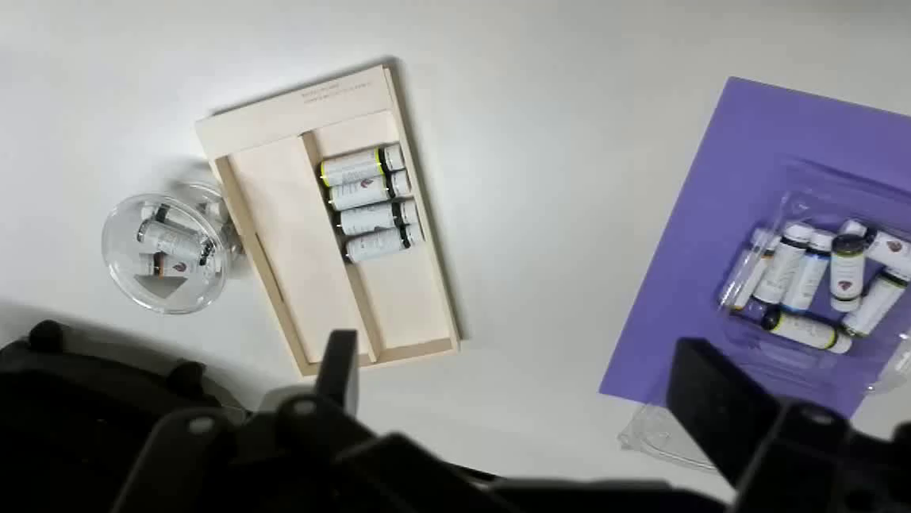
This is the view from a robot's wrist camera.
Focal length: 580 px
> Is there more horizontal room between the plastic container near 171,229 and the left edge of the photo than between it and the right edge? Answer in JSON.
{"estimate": "no"}
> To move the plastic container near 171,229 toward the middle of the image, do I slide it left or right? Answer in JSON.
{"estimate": "right"}
